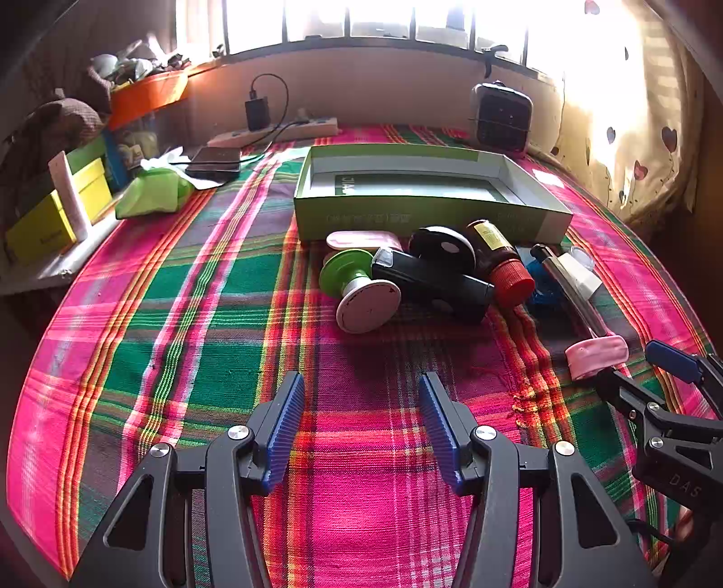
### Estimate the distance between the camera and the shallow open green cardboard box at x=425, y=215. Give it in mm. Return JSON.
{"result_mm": 191}

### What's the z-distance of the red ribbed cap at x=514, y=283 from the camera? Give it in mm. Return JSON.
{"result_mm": 140}

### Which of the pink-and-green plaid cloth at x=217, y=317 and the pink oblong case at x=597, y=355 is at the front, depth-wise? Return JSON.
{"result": "pink oblong case"}

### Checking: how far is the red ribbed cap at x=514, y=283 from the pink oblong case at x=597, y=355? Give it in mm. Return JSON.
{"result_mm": 66}

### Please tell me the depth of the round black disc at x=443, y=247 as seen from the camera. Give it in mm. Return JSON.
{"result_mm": 146}

